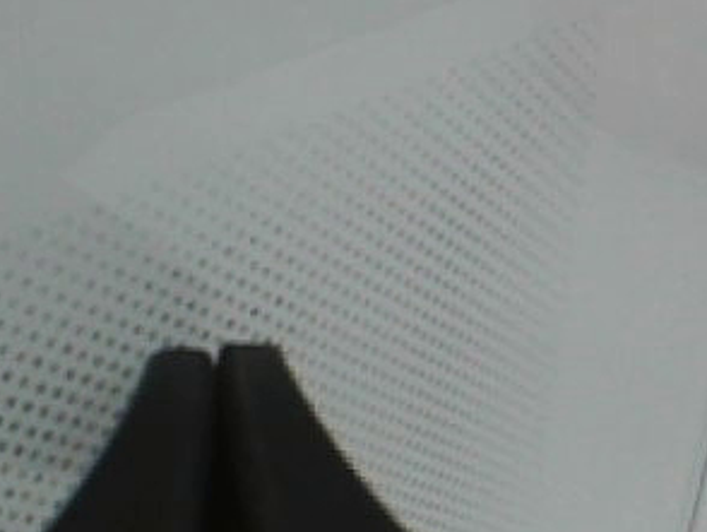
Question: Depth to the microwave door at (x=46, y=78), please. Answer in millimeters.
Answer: 108 millimeters

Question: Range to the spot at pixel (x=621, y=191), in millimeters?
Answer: 186 millimeters

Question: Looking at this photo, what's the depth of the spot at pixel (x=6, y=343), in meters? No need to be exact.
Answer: 0.12 meters

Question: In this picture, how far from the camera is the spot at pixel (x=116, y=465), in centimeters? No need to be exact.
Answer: 9 centimeters

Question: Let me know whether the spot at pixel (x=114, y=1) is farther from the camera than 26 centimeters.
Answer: No

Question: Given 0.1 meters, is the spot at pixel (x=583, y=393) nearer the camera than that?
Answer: No

